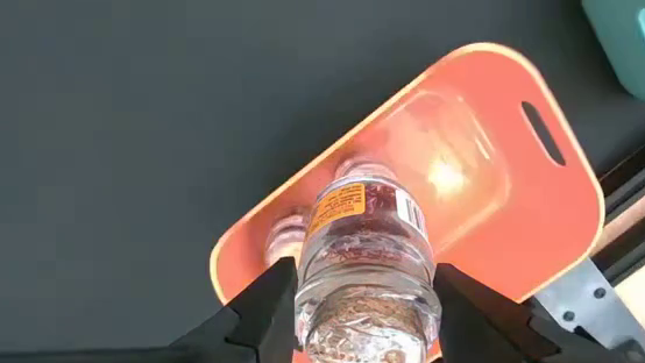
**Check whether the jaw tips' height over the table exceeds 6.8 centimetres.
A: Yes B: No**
A

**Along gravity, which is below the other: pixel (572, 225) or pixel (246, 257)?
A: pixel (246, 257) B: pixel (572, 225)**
A

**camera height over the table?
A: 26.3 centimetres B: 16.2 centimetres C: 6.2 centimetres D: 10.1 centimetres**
A

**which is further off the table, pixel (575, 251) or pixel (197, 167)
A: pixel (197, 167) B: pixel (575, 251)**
B

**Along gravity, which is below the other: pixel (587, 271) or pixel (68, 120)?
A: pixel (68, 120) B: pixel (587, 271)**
A

